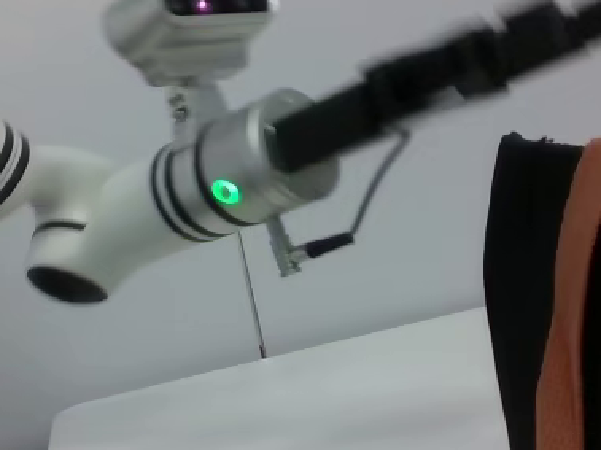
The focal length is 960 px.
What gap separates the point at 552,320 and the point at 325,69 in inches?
22.71

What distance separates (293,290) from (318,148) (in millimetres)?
412

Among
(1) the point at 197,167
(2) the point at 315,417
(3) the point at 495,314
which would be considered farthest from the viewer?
(2) the point at 315,417

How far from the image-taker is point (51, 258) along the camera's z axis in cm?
53.5

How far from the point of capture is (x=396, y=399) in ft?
2.228

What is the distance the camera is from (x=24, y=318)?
0.815 metres

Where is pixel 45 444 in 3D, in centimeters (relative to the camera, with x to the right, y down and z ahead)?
(-22.3, 19.2, 83.2)

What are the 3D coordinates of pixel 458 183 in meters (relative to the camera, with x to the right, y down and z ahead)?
(0.142, -0.037, 0.874)

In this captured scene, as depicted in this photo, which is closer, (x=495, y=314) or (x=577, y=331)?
(x=577, y=331)

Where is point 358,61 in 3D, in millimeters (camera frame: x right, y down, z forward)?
(50, -142, 841)

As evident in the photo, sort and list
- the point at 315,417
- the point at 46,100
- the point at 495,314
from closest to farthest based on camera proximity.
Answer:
the point at 495,314 → the point at 315,417 → the point at 46,100

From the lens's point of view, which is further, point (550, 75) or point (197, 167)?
point (550, 75)

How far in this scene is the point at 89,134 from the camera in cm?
80.5

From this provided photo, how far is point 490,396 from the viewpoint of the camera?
2.146 ft

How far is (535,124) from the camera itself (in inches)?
34.65

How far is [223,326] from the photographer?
2.786ft

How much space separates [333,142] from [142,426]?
1.157ft

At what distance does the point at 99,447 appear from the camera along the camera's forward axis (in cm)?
69.1

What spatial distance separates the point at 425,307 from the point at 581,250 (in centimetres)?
61.5

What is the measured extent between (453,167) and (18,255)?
0.390 metres

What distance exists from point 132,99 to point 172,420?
0.895 feet

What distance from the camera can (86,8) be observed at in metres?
0.791
